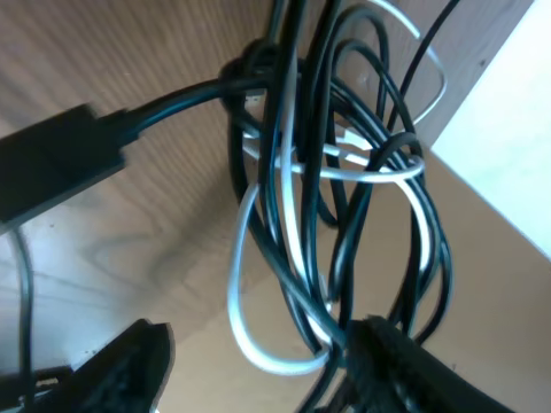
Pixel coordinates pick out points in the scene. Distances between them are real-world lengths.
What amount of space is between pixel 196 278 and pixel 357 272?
42.0cm

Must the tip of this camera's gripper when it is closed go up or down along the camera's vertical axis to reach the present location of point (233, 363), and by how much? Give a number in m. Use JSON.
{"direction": "down", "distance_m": 0.288}

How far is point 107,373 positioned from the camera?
0.208 ft

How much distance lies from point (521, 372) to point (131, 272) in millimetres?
759

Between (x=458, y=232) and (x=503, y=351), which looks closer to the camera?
(x=503, y=351)

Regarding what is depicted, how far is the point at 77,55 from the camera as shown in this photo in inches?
5.63

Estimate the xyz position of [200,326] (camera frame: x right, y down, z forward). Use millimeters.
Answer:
(-159, 253, 780)

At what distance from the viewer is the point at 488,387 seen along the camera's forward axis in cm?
72.1

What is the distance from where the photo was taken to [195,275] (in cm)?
48.1

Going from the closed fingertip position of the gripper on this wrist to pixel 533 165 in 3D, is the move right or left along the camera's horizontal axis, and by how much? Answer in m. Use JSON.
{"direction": "right", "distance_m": 0.445}

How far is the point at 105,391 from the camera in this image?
6.2 cm

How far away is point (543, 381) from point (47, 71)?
91.2 cm

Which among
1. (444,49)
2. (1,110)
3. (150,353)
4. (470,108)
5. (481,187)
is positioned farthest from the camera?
(481,187)

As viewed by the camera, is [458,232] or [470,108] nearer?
[470,108]

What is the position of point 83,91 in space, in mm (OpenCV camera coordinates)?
(-83, -50, 157)

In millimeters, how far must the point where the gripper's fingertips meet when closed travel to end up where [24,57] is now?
128

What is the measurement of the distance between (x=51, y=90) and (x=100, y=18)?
36mm

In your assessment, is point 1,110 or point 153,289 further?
point 153,289

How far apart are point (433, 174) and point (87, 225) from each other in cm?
78.7

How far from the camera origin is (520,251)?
2.613 feet

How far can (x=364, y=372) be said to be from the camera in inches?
3.37

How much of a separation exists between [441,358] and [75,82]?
2.621ft

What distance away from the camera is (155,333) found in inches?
3.56

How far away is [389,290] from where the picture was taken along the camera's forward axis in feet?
2.577

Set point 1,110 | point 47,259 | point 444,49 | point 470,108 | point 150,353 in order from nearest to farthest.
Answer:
point 150,353 → point 1,110 → point 47,259 → point 444,49 → point 470,108

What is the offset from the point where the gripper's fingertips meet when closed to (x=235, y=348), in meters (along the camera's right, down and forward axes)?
(-0.078, 0.262, 0.677)

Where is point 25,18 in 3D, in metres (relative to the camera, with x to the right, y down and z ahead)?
(-0.084, -0.063, 0.121)
